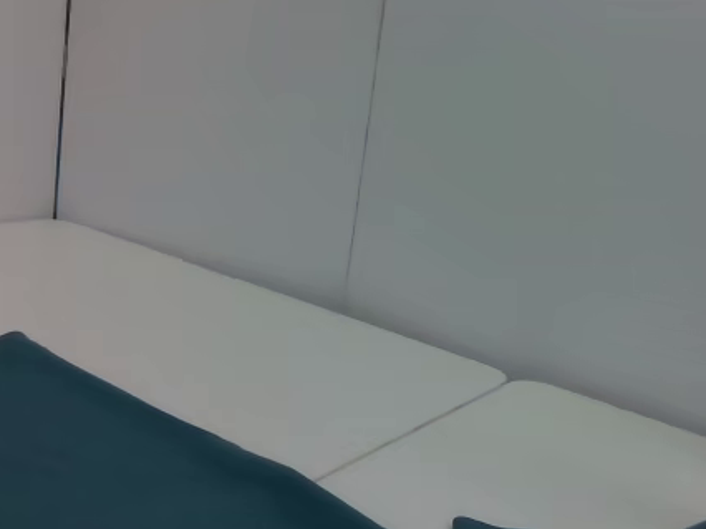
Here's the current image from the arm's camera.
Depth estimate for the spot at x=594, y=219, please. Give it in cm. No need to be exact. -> roughly 85 cm
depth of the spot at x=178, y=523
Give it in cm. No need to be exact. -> roughly 55 cm
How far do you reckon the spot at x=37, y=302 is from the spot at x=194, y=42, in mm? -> roughly 333 mm
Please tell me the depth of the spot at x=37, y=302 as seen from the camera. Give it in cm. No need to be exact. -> roughly 89 cm
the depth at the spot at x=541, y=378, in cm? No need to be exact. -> roughly 89 cm
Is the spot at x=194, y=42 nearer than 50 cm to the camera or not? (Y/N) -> N
